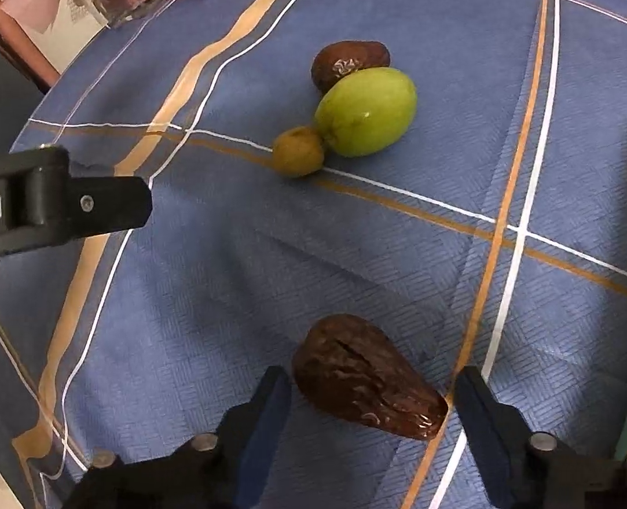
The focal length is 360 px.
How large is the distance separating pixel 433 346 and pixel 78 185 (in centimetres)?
12.9

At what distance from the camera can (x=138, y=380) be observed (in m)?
0.155

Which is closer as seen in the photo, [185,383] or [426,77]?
[185,383]

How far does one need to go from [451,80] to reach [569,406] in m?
0.164

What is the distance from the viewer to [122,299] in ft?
0.578

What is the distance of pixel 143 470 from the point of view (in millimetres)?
67

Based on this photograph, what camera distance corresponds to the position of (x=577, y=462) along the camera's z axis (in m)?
0.055

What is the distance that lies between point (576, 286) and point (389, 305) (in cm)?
7.6

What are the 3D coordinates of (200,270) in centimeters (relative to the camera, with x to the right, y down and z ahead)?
(-5.4, 0.7, 16.4)

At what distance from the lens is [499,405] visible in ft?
0.261

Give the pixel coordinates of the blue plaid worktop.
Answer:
(573, 87)

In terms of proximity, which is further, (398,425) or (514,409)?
(398,425)

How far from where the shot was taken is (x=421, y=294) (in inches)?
5.06

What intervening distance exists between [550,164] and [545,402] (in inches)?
4.05

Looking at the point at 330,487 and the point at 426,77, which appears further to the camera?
the point at 426,77

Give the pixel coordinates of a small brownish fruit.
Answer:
(299,151)

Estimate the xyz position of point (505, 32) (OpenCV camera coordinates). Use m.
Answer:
(0.110, -0.141, 0.164)

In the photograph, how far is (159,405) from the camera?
0.480 ft

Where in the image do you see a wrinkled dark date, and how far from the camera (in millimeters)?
(365, 377), 101 millimeters

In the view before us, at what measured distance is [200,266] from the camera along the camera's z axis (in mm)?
165
